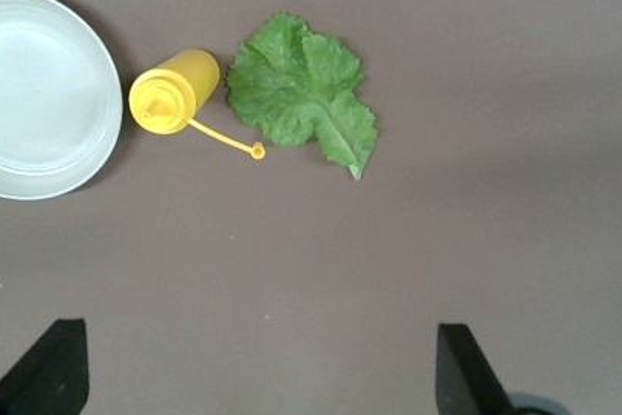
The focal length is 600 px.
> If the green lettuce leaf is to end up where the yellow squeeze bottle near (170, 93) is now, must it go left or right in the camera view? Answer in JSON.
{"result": "left"}
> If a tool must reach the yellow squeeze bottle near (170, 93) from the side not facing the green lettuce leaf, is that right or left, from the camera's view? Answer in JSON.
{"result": "left"}
